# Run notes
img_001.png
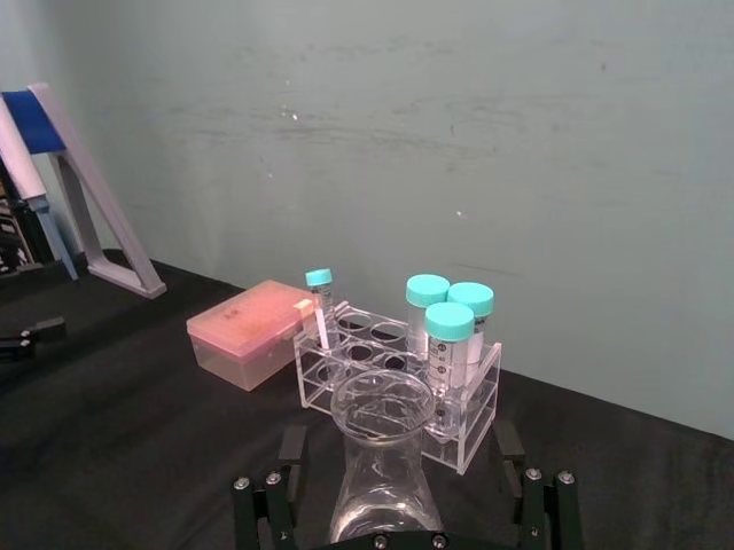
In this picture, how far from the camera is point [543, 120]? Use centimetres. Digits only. 60.4
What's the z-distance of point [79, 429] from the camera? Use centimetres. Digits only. 40.3
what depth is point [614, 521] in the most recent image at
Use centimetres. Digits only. 30.8
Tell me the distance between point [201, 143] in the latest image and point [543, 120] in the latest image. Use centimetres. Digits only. 73.0
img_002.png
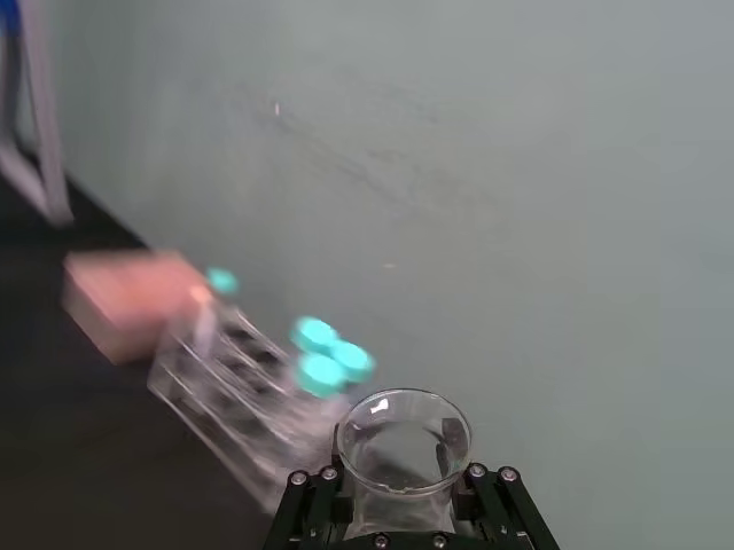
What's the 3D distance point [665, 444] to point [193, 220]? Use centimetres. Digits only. 99.9
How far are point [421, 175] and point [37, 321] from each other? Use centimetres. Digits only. 55.1
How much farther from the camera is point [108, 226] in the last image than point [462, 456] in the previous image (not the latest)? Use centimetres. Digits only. 35.6
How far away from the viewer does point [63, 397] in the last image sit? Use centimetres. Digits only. 44.4
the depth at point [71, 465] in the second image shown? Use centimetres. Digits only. 37.6
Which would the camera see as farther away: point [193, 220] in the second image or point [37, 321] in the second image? point [193, 220] in the second image
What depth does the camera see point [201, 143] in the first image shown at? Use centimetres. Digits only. 100.3
